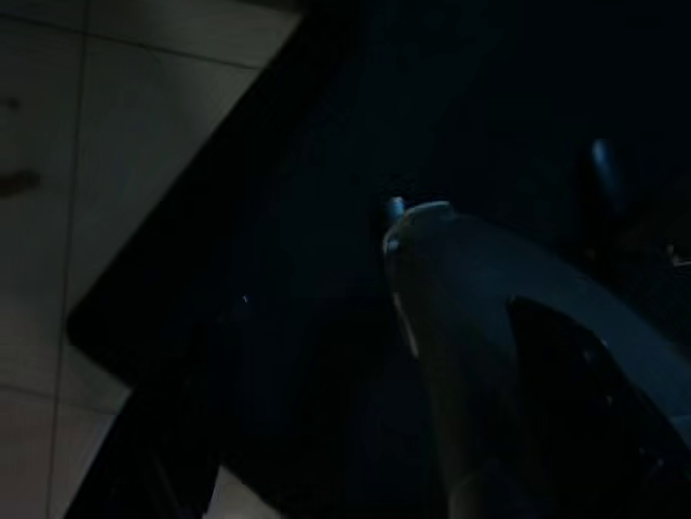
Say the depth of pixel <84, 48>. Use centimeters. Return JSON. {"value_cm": 57}
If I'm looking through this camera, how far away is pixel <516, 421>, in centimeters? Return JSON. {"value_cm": 10}
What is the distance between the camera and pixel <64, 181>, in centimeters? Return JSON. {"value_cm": 59}
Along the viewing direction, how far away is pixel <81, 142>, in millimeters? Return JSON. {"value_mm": 581}
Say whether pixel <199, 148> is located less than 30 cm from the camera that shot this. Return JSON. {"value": false}
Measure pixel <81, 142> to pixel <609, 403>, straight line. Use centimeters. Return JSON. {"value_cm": 68}
